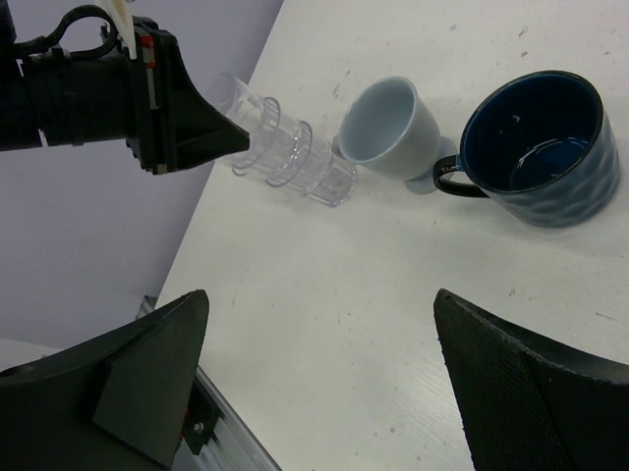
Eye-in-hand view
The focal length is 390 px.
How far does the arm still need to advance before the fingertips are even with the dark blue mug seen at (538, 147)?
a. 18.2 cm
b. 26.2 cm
a
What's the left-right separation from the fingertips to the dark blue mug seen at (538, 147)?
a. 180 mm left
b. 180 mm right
b
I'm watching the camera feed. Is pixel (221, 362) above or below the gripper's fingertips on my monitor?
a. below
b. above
a
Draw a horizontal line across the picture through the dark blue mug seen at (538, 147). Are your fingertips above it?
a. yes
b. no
b
